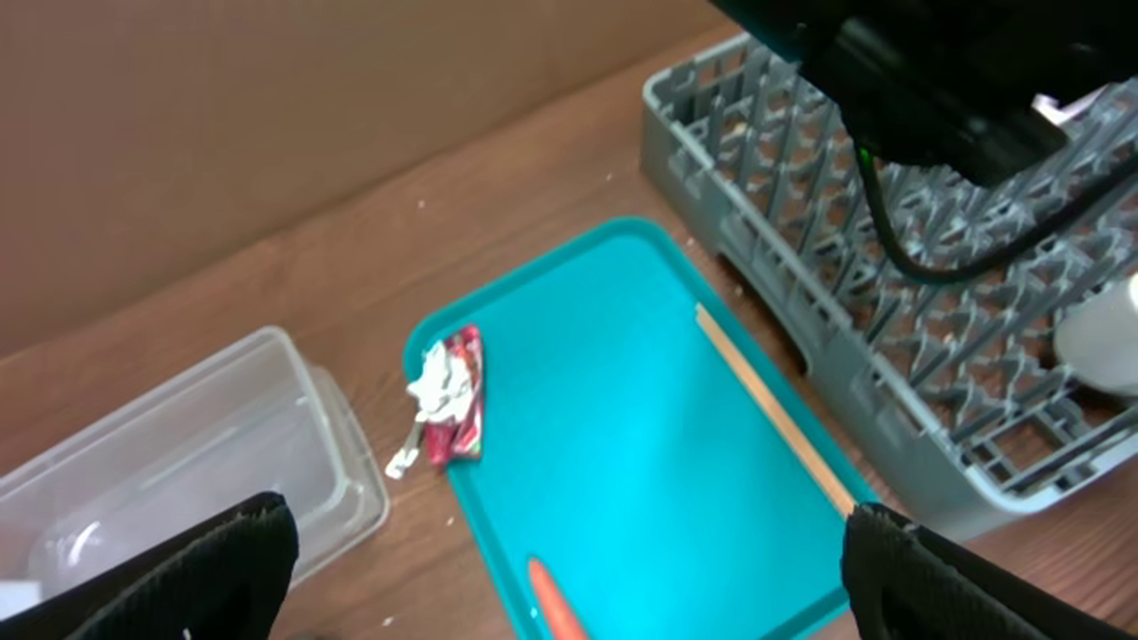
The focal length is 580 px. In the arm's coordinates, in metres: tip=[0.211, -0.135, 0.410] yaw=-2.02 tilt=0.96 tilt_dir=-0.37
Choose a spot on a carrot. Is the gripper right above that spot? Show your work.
Carrot: at (559, 614)
Where the gripper would land: (627, 611)
Gap right in the image ≈ -0.053 m
Gap up in the image ≈ -0.003 m
Image right, in the arm's axes = (cos(yaw), sin(yaw)) = (cos(-2.02), sin(-2.02)) = (-0.434, -0.901)
Image up, in the arm's axes = (-sin(yaw), cos(yaw)) = (0.901, -0.434)
Move = gap right × image right + gap up × image up = -0.053 × (-0.434, -0.901) + (-0.003) × (0.901, -0.434) = (0.020, 0.049) m
New position = tip + move = (0.211, -0.135) + (0.020, 0.049) = (0.231, -0.086) m
Distance to move = √(0.020² + 0.049²) = 0.053 m
Lined up (within 0.02 m)? 0.053 ≥ 0.02, so no
